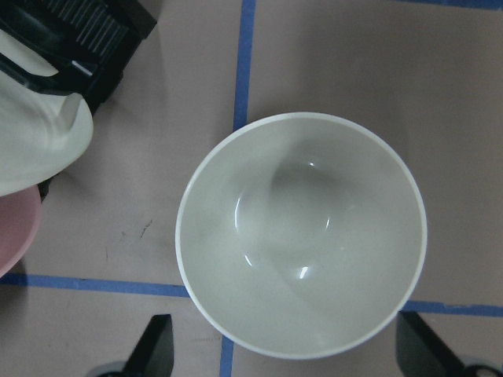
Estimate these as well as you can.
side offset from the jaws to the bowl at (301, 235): 2.4 cm right
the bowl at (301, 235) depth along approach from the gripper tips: 11.9 cm
